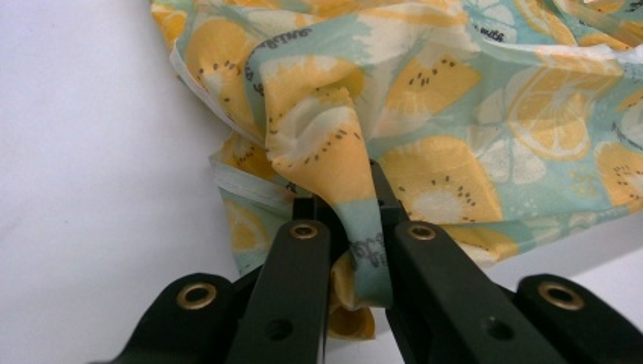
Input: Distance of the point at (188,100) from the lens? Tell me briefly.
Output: Seen from the camera, the point at (188,100) lies at a depth of 15.5 cm.
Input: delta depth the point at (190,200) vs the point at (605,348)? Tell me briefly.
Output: The front-to-back separation from the point at (605,348) back to the point at (190,200) is 8.5 cm.
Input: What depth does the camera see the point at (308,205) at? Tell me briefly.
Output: The camera is separated from the point at (308,205) by 9.3 cm.
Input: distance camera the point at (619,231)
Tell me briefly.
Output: The point at (619,231) has a depth from the camera of 18.9 cm.
